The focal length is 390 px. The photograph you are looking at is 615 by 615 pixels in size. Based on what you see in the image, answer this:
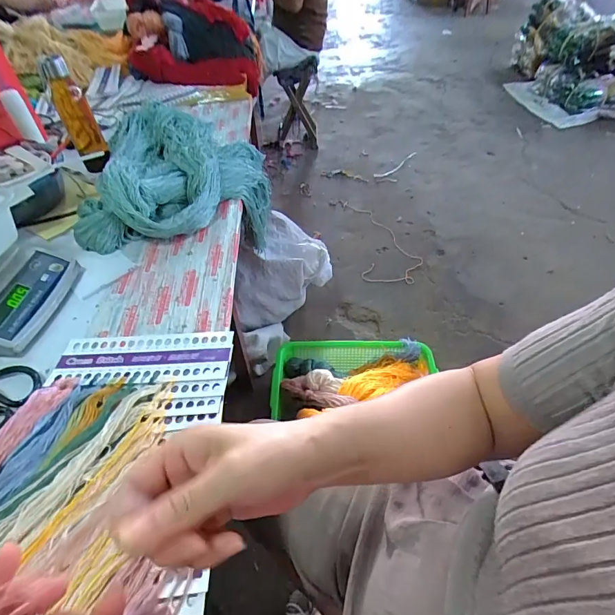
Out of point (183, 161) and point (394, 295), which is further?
point (394, 295)

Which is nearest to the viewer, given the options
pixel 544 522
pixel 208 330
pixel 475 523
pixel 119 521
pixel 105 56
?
pixel 119 521

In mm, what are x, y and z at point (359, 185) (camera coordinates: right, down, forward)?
(269, -628, 2023)

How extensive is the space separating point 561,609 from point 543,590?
1.5cm

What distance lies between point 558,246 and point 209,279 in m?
1.578

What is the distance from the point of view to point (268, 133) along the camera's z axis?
227.6 centimetres

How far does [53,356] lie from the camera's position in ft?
1.815

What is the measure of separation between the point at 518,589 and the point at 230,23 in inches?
59.98

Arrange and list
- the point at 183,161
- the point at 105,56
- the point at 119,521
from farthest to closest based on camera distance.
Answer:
1. the point at 105,56
2. the point at 183,161
3. the point at 119,521

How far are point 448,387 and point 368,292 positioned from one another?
113.8cm

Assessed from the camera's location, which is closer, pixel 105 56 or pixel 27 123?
pixel 27 123

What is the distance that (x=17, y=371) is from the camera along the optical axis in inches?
21.07

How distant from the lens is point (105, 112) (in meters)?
1.145

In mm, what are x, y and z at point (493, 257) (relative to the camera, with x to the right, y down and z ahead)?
(762, -206, 1617)

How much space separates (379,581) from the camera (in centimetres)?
40.2

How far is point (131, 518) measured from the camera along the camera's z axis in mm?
205

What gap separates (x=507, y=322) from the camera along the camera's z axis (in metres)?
1.386

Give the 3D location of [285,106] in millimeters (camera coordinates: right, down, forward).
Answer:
(-140, -1270, 2480)

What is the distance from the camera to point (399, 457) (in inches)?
12.14

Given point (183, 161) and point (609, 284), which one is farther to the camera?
point (609, 284)

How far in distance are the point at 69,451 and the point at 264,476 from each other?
321 millimetres

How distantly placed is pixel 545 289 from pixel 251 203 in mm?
1190

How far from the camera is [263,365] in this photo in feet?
3.988
